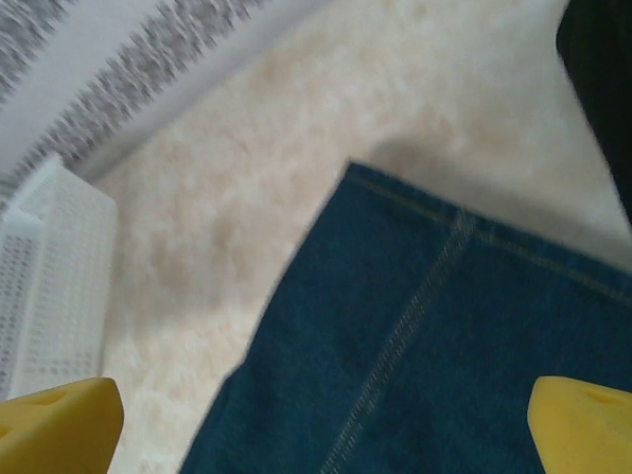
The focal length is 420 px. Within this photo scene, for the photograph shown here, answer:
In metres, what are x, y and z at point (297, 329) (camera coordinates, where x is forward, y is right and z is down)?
(0.289, -0.013, 0.064)

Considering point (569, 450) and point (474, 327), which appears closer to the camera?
point (569, 450)

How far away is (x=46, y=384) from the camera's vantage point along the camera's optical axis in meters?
0.49

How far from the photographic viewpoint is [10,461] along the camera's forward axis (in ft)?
0.21

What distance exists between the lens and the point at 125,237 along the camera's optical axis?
61.3 cm

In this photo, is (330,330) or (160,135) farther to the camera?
(160,135)

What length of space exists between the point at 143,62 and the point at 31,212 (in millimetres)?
374

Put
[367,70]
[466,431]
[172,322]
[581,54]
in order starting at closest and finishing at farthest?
[581,54]
[466,431]
[367,70]
[172,322]

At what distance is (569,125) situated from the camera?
0.24 metres

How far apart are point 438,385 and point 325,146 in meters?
0.22

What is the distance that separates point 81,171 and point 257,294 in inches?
21.98

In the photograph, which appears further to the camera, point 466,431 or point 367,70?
point 367,70

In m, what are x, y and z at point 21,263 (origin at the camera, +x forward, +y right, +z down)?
(0.714, -0.502, 0.045)

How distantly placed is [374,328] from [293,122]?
0.775ft

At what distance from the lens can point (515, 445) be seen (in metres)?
0.20

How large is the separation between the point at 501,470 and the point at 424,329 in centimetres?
7.8

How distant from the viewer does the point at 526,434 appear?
201 mm

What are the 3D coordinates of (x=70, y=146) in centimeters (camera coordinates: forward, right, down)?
(69.0, -40.4, -14.8)

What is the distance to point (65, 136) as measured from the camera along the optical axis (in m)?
0.66

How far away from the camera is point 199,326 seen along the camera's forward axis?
43.1cm

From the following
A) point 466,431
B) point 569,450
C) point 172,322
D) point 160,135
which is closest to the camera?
point 569,450

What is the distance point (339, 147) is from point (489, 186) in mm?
139

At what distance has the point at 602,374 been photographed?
0.607ft
